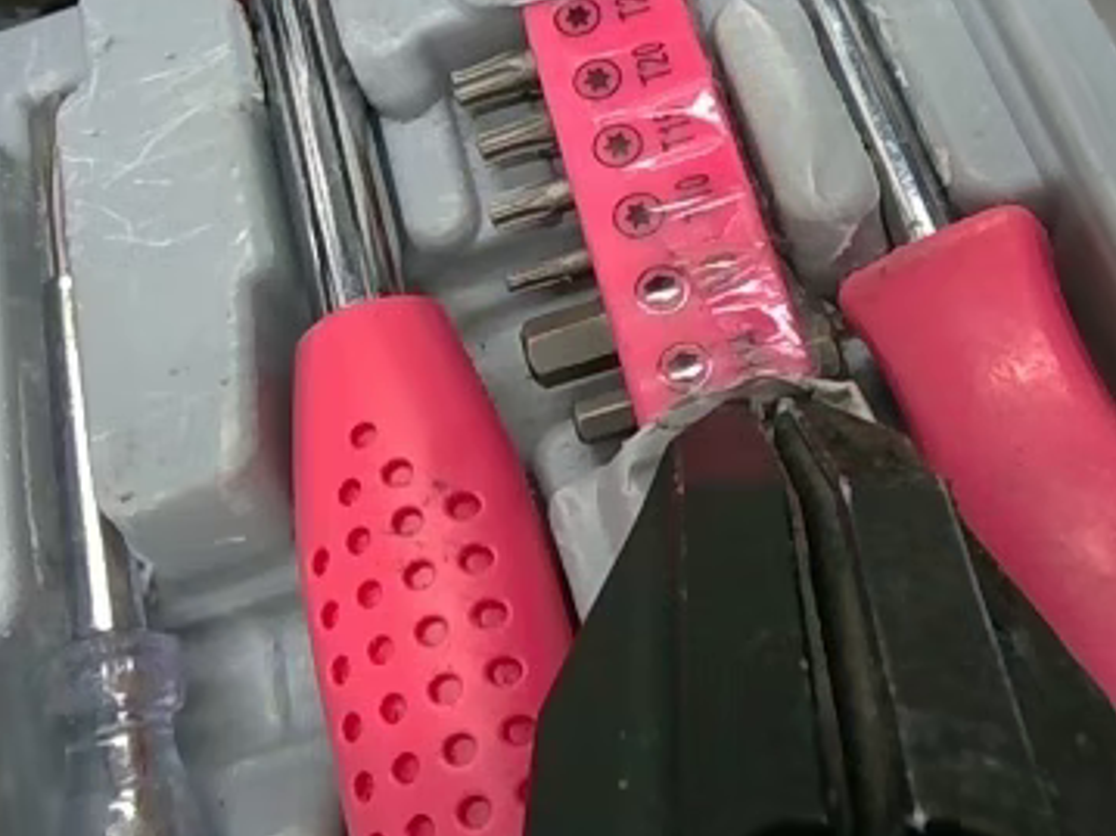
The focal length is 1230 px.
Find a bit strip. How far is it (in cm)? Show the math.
Pixel: (654, 191)
Edge pixels: (579, 214), (745, 162)
Size in the image = sqrt((745 - 579)**2 + (214 - 162)**2) = 174 px
Actual size ~ 1.6 cm
Depth = focal length * actual size / size in the image = 1230 * 1.6 / 174 = 11.3 cm
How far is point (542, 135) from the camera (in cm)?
12.2
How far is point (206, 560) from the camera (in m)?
0.111
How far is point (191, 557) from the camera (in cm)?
11.1
